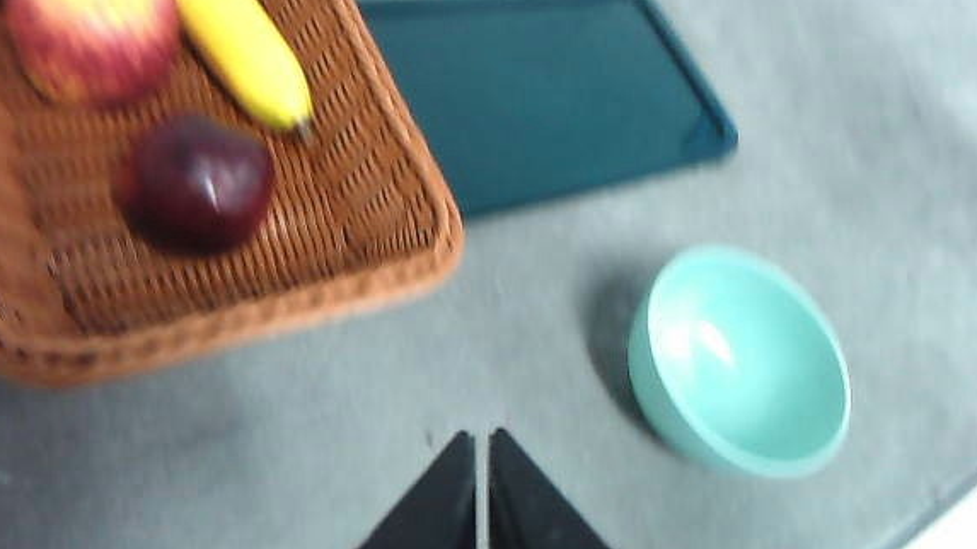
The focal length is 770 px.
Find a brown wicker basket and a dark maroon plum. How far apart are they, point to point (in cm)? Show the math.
Brown wicker basket: pixel (266, 282), depth ~ 36.5 cm
Dark maroon plum: pixel (196, 179), depth ~ 30.7 cm
Offset across the image ~ 4.3 cm
Depth offset = 36.5 - 30.7 = 5.8 cm
Distance = sqrt(offset across the image**2 + depth offset**2) = sqrt(4.3**2 + 5.8**2) = 7.2 cm
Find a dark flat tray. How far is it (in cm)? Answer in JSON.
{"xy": [541, 89], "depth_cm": 50.2}
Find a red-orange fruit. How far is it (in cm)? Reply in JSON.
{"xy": [91, 16], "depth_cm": 31.8}
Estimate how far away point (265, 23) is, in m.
0.38
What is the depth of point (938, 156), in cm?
65.2
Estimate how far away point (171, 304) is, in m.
0.34
